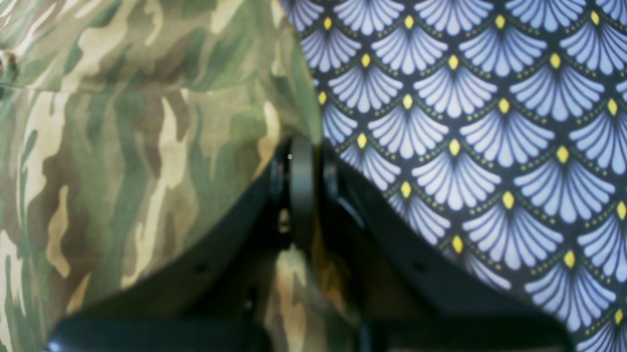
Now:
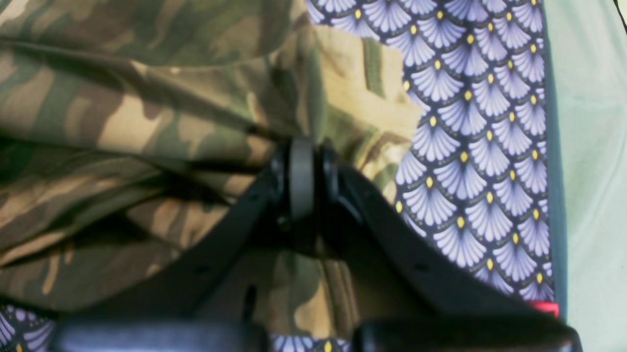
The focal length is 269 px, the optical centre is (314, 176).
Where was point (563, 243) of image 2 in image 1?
out of view
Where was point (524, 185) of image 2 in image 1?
out of view
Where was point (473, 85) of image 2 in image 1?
out of view
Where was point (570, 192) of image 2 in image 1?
out of view
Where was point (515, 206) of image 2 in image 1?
out of view
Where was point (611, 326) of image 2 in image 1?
out of view
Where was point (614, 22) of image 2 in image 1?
out of view
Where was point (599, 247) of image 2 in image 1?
out of view
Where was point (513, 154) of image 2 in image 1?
out of view
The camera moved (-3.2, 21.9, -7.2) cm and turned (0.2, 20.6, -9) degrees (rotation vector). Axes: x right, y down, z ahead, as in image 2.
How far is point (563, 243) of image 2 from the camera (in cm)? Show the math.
In image 1: out of view, so can't triangulate
Estimated depth ~ 17.4 cm
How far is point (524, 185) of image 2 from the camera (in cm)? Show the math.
In image 1: out of view, so can't triangulate
Estimated depth ~ 17.4 cm
